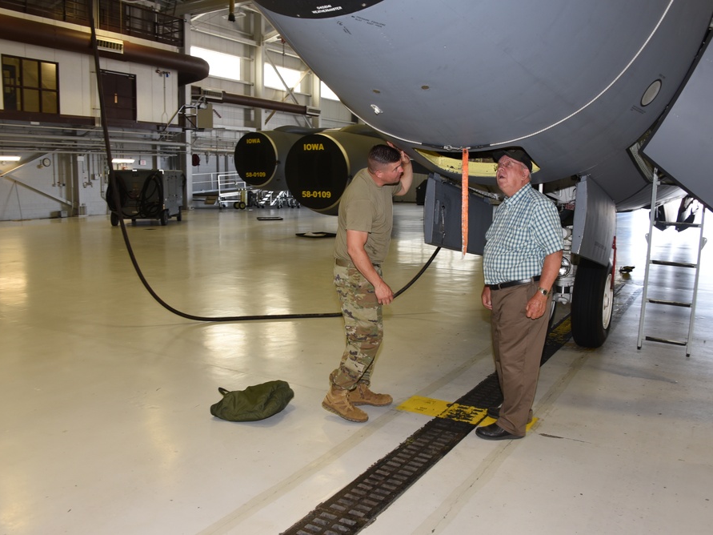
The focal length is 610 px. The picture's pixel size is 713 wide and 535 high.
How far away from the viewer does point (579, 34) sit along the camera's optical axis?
245 cm

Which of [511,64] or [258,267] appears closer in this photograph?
[511,64]

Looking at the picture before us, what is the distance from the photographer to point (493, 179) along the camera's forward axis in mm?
3750

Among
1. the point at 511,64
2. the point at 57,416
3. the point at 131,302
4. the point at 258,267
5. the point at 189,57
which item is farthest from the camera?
the point at 189,57

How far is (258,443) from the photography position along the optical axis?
10.5 feet

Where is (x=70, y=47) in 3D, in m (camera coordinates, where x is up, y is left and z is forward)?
(6.16, 8.01, 17.27)

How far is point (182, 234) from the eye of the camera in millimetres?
13695

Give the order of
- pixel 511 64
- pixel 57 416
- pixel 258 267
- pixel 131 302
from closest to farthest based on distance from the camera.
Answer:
1. pixel 511 64
2. pixel 57 416
3. pixel 131 302
4. pixel 258 267

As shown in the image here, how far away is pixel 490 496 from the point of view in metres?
2.64

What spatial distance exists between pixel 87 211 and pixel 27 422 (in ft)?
58.0

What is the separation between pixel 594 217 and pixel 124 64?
18290mm

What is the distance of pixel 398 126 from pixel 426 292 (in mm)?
4527

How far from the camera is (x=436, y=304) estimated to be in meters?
6.74

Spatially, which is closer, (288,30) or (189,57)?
(288,30)

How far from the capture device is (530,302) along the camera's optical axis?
3069 millimetres

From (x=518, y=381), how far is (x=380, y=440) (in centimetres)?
78

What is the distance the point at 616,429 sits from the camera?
11.2ft

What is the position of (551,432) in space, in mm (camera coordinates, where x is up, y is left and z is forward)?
(-902, -1066, 3355)

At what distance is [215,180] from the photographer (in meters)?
25.8

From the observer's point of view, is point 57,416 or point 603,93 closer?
point 603,93

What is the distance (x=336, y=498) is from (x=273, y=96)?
1057 inches

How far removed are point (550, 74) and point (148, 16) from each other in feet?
69.2

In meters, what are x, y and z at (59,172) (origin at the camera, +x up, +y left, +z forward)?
(2.91, 9.11, 18.89)
